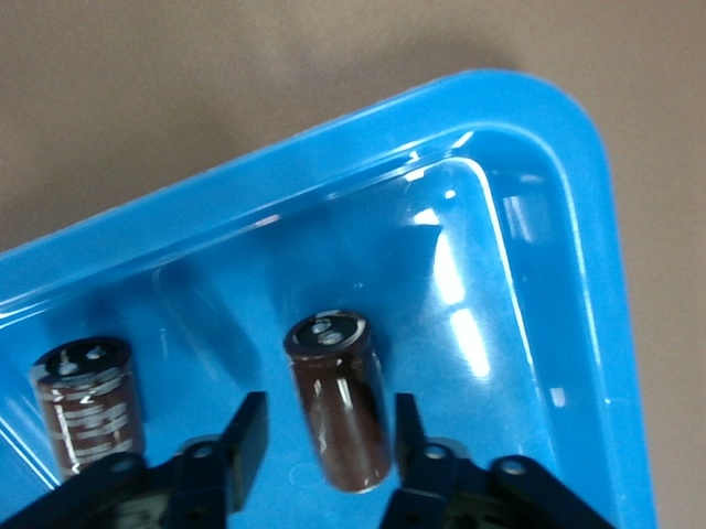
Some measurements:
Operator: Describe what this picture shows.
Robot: Two dark brown cylindrical capacitors are in a shiny blue plastic tray, with a black gripper's open fingers reaching toward one of them.
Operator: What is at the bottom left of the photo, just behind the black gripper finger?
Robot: a brown capacitor with pale printing
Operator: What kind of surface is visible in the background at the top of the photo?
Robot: a plain tan-brown surface
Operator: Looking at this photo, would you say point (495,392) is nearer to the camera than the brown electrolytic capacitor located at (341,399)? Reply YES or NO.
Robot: NO
